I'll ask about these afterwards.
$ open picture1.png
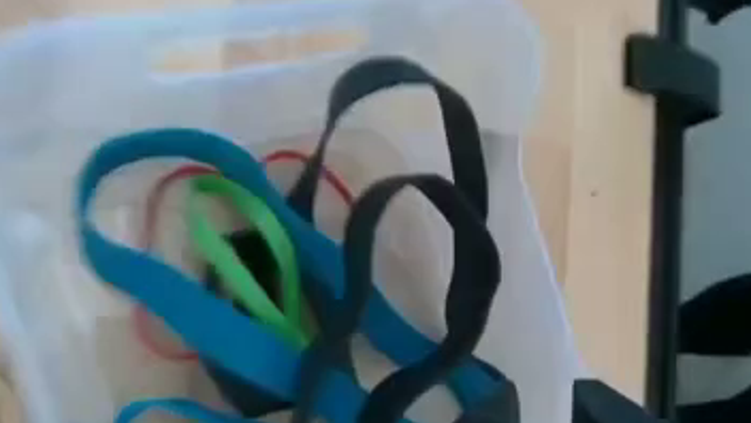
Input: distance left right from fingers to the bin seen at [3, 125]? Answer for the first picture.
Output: 0.147 m to the left
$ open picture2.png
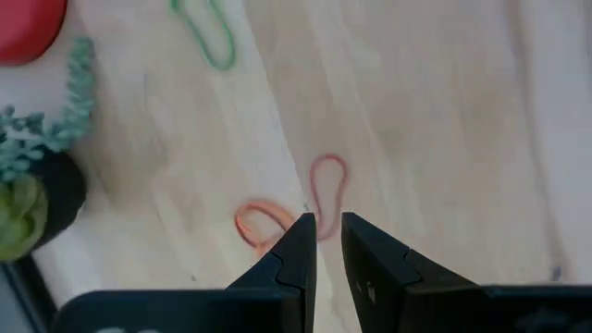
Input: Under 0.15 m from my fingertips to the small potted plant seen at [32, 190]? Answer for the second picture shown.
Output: Nope
